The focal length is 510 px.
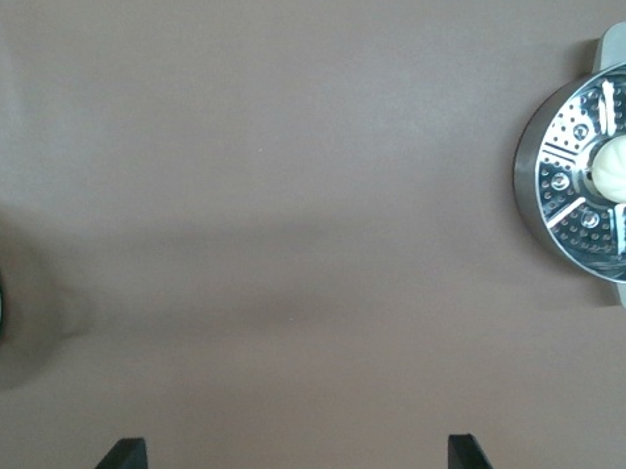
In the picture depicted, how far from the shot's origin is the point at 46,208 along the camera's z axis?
0.657m

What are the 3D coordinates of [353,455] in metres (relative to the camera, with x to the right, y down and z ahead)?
(0.055, 0.298, 0.672)

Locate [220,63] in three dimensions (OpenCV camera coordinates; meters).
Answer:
(-0.108, -0.201, 0.614)

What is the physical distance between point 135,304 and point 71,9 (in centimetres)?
36.3

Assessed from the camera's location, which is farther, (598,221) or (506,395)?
(506,395)

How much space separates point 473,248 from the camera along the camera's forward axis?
0.620m

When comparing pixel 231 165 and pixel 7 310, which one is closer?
pixel 231 165

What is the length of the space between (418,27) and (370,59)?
0.065 meters

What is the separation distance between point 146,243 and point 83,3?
0.953 ft

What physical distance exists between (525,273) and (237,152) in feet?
1.257

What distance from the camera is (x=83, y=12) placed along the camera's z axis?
61.9 cm

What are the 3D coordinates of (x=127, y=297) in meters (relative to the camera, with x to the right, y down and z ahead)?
(-0.240, 0.082, 0.666)

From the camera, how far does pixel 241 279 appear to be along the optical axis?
2.133 feet

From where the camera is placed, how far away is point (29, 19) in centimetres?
62.5

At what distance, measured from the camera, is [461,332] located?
2.089 ft

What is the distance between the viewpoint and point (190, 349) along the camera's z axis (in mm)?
669

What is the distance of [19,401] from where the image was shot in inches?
27.58

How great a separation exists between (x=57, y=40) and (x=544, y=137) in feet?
1.869

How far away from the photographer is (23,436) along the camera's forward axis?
2.324 feet

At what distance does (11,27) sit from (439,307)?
2.029 feet

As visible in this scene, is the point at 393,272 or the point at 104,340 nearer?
the point at 393,272
